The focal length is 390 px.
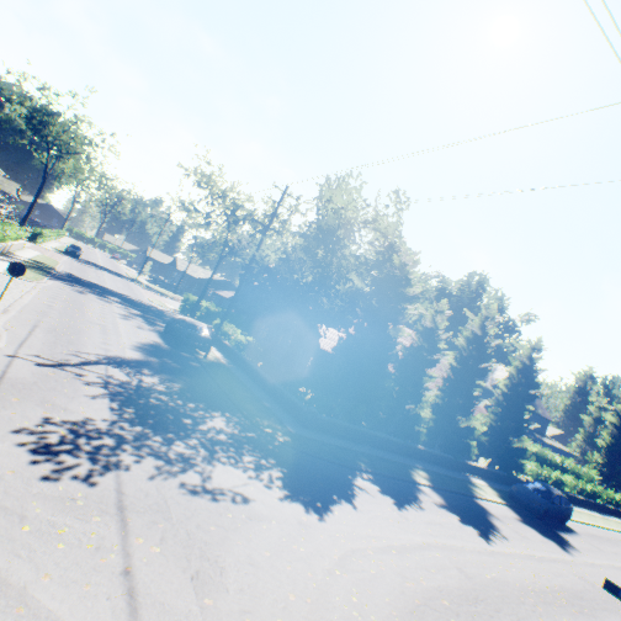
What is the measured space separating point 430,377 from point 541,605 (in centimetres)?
1256

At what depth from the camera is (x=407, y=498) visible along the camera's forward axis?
51.1ft

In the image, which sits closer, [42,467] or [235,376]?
[42,467]

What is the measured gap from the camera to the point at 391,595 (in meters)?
8.63

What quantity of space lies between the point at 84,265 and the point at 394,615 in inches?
2113

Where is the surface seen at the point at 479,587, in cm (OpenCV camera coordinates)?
(453, 730, 1085)

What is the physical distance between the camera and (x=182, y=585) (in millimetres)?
6507

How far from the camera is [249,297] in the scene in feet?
180

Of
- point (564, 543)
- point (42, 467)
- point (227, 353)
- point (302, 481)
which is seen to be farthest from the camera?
point (227, 353)

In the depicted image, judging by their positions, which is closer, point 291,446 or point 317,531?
point 317,531

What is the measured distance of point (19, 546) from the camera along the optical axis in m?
5.94

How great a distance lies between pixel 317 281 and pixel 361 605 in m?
18.3

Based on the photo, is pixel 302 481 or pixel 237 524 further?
pixel 302 481

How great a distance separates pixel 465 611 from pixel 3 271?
27.4 m

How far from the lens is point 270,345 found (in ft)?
147

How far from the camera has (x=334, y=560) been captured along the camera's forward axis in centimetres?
904

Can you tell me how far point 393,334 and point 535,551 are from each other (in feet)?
36.8

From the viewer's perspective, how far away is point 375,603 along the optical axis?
321 inches

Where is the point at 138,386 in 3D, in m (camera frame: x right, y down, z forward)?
(-6.08, 2.66, 14.71)

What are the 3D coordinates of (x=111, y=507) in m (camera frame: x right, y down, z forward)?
(-3.54, 3.50, 7.61)

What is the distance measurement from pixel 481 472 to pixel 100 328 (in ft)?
80.6

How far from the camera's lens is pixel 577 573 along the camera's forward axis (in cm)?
1557

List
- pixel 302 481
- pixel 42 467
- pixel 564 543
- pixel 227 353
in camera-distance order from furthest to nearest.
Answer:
pixel 227 353 > pixel 564 543 > pixel 302 481 > pixel 42 467
